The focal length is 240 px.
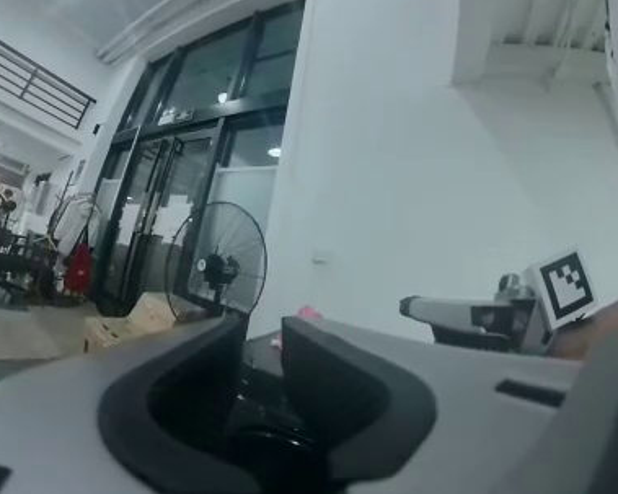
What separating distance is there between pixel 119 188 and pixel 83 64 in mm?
4111

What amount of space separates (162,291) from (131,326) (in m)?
0.89

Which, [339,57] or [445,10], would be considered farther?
[339,57]

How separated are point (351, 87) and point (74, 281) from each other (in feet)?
12.54

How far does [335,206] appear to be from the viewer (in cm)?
152.8

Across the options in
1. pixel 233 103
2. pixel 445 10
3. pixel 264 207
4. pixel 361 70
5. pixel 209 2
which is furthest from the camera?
pixel 209 2

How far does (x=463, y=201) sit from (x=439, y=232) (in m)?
0.23

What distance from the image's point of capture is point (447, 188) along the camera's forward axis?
132.0 cm

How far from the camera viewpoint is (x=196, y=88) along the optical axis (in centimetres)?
302.1

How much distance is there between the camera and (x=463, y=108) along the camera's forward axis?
51.82 inches

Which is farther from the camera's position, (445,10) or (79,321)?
(79,321)

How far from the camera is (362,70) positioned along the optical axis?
62.09 inches

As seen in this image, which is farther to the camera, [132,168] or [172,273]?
[132,168]

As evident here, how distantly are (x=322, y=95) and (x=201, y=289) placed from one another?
6.530ft

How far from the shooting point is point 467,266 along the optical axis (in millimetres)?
1248

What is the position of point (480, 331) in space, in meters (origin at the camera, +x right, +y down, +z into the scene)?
(0.157, 0.081, 0.211)

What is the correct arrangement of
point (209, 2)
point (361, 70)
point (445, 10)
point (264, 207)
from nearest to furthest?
point (445, 10), point (361, 70), point (264, 207), point (209, 2)

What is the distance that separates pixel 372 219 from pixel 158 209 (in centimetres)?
249.0

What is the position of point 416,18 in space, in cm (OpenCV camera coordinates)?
(99.1, -180.6, 146.4)

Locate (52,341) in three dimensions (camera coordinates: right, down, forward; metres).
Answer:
(-2.303, 1.042, 1.570)

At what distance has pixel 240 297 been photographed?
6.121ft

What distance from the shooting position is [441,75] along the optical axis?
1.38 metres

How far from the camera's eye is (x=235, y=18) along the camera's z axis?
9.227 ft
